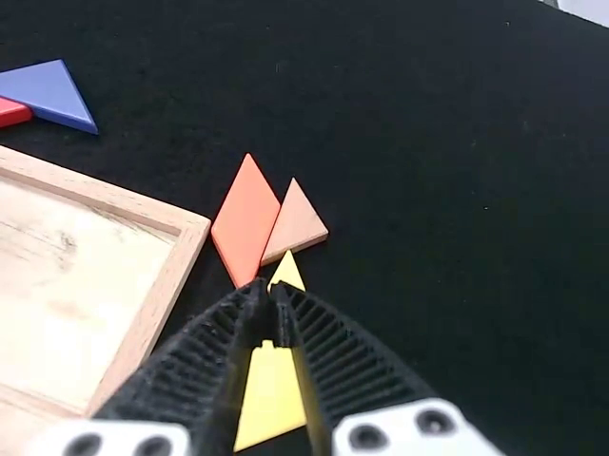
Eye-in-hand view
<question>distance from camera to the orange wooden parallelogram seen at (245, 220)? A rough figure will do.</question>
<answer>About 19 cm.</answer>
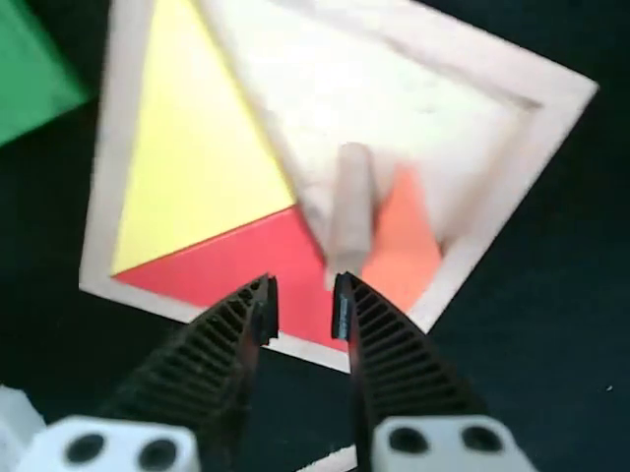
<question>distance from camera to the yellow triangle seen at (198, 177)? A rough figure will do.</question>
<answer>About 14 cm.</answer>
